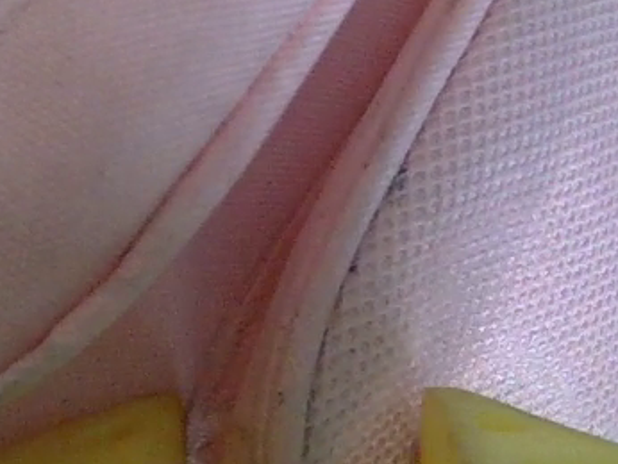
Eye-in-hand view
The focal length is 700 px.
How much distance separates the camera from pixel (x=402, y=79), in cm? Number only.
9.7
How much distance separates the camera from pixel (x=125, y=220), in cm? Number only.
8.7
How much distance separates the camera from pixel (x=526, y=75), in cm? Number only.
10.1
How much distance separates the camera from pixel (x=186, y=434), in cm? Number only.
9.6
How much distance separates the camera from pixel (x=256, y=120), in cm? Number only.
9.0
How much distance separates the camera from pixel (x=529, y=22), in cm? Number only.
10.1
